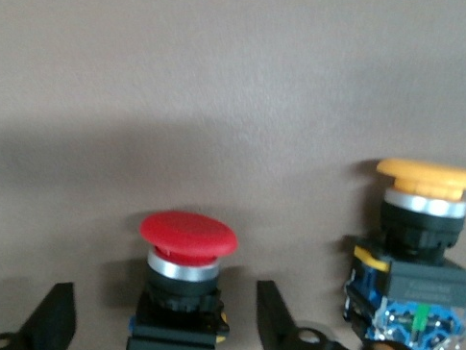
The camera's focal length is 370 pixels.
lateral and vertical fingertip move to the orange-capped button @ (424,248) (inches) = 3.9 to the right, 1.1 up
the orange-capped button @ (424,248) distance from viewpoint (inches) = 5.5
